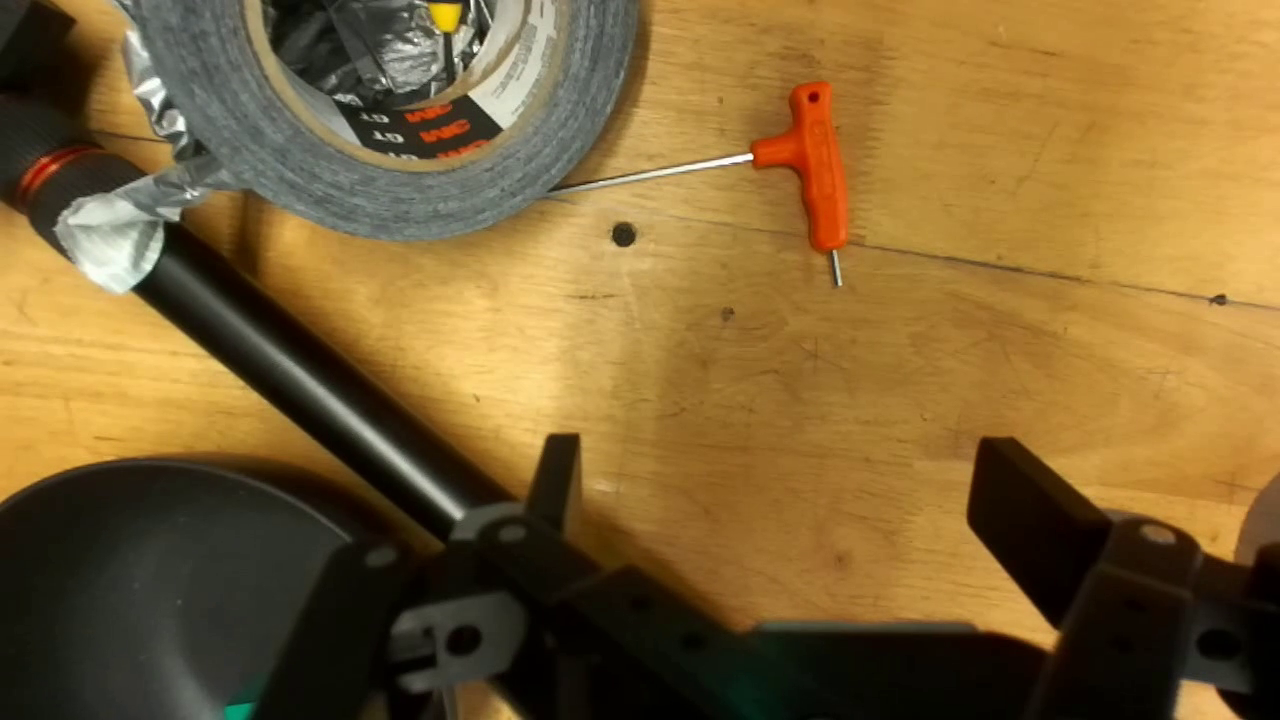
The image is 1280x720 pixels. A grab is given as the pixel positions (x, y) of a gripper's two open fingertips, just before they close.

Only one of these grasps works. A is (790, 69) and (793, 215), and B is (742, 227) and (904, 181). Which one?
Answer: B

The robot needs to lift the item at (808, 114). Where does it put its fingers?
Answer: [[778, 69], [836, 276]]

